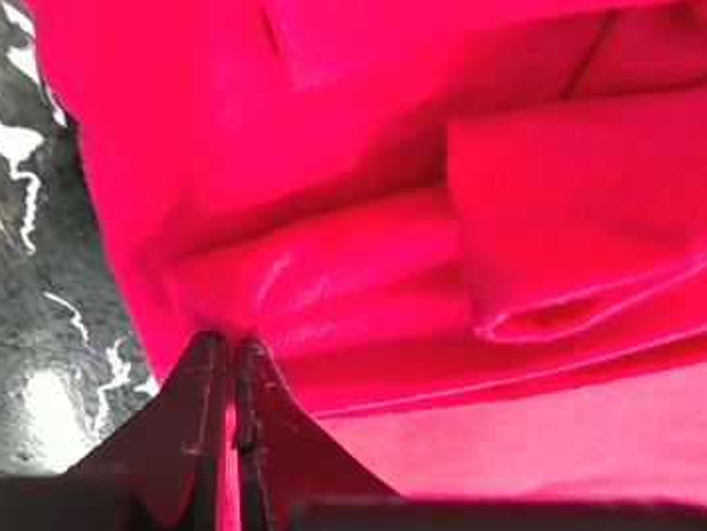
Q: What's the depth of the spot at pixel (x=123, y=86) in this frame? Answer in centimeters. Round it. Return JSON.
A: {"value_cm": 12}
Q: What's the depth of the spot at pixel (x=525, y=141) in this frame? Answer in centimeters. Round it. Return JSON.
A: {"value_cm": 14}
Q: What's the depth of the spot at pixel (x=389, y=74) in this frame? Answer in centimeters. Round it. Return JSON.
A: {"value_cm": 14}
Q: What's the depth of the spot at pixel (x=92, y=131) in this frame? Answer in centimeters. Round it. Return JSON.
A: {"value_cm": 13}
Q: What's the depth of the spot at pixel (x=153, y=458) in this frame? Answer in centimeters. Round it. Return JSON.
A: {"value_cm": 9}
